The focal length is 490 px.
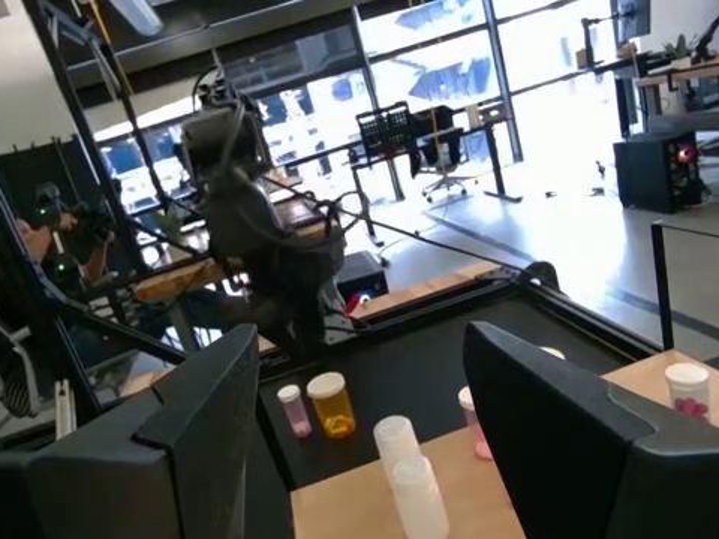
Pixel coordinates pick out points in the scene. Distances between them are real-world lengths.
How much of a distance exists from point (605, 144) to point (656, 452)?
415.3 cm

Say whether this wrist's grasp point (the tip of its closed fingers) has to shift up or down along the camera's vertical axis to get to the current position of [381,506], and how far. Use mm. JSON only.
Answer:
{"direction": "down", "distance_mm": 180}

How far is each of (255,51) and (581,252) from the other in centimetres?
264.6

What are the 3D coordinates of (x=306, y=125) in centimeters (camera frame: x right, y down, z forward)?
(-40.6, -109.0, 369.6)

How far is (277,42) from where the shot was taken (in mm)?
3633

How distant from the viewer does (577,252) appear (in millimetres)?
2704

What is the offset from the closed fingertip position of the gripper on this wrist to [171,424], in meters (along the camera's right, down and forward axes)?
(-0.028, 0.002, -0.046)

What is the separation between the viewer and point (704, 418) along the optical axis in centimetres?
37.0

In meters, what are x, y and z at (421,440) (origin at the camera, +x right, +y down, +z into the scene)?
(0.067, 0.187, 0.542)

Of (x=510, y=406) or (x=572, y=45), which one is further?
(x=572, y=45)

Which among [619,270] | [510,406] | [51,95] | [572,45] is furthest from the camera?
[572,45]

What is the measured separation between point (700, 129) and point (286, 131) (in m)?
2.562

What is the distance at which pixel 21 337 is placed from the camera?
2.332 ft

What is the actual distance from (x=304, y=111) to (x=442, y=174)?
1130mm

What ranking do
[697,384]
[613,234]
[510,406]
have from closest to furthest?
[510,406] < [697,384] < [613,234]

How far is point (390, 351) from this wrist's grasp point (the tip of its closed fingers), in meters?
0.637

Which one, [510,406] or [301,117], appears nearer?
[510,406]

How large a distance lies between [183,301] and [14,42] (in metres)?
2.782

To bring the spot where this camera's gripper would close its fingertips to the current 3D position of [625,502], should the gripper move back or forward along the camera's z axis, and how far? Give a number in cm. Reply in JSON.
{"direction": "back", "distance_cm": 4.8}

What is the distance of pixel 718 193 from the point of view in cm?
296.5

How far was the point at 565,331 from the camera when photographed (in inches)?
26.28

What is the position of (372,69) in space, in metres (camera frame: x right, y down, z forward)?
(0.091, -1.512, 3.731)

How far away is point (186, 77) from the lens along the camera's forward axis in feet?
11.654

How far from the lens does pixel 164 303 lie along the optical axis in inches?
66.59

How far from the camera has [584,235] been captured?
2868 millimetres

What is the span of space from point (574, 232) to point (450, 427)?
8.815 ft

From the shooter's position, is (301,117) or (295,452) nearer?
(295,452)
